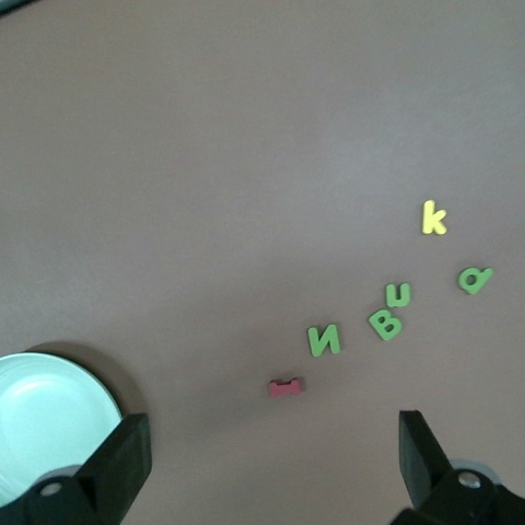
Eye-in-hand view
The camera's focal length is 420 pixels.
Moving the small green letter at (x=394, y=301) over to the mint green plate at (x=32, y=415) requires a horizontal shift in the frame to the left.
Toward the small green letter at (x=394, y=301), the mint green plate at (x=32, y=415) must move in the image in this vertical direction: up.
